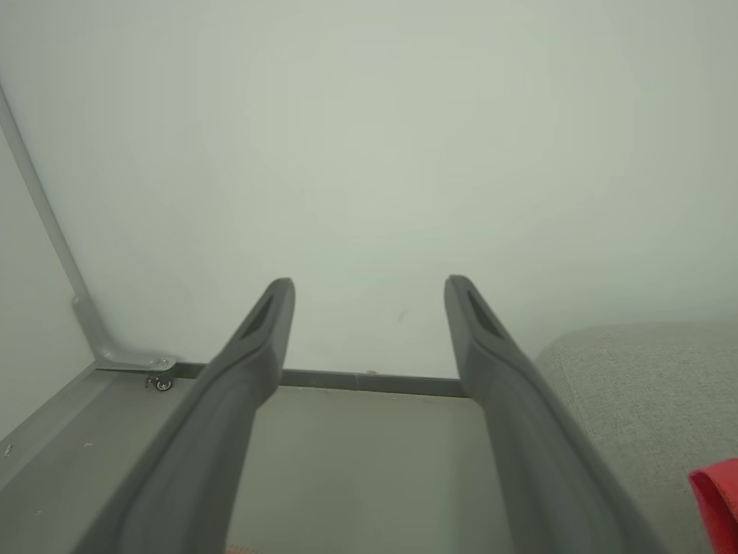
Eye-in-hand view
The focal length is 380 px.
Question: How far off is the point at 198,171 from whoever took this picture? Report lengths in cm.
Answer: roughly 72.2 centimetres

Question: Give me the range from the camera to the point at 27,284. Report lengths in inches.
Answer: roughly 30.4 inches

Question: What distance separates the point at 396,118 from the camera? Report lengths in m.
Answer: roughly 0.613 metres

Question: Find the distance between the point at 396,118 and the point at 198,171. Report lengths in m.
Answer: roughly 0.382 metres

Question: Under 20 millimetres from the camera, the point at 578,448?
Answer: no

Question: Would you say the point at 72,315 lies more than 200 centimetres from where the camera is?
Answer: no

